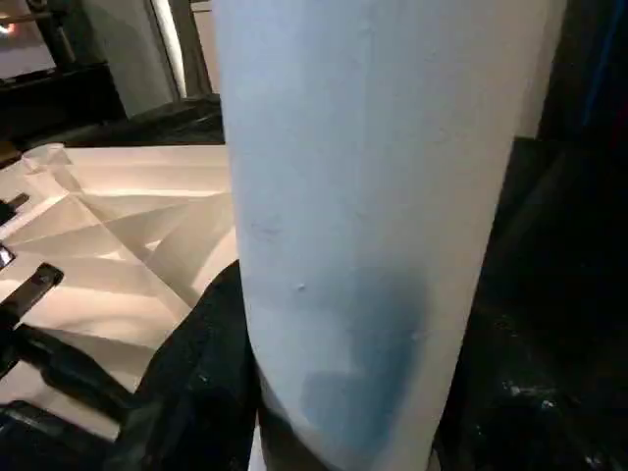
(1) please estimate depth for the surface at (313, 346)
Answer in centimeters. Digits only.
Solution: 6.5
(2) What distance separates the surface at (236, 350) from the camera? Answer in centimeters. Digits only.
Solution: 7.1
(3) How long would a straight line from the surface at (432, 295) to the held leg @ (363, 226) be? Answer in centimeters. Digits only.
Solution: 1.7
(4) What's the camera depth reading for the surface at (363, 313)? Answer in centimeters. Digits only.
Solution: 6.0
(5) Need depth of the held leg @ (363, 226) from the camera. Answer in centimeters. Digits only.
Solution: 5.4
(6) Give me the range from the camera to the surface at (325, 40). Answer in centimeters. Digits only.
Solution: 4.5
